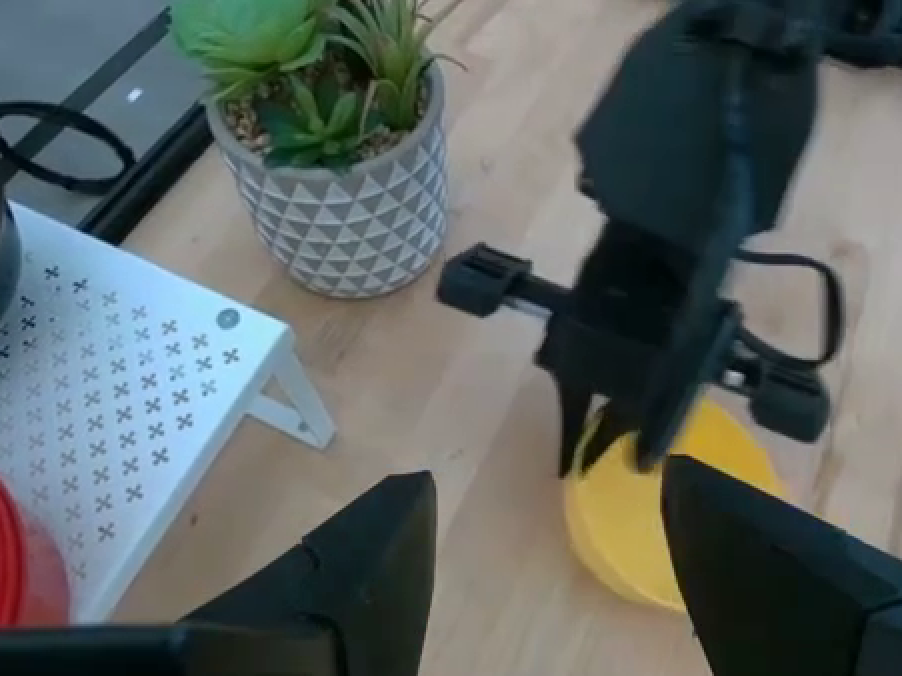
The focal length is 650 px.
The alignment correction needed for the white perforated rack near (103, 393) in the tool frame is 16.2 centimeters left and 4.2 centimeters down.
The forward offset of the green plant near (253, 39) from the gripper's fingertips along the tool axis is 25.6 centimeters.
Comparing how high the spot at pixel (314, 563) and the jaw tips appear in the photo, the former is lower.
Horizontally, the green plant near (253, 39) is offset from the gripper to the left.
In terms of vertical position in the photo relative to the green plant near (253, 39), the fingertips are further down.
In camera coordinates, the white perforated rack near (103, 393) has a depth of 25.6 centimeters.
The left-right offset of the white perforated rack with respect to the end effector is 16.2 centimeters left.
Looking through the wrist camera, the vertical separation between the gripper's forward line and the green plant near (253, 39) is 9.9 centimeters up.
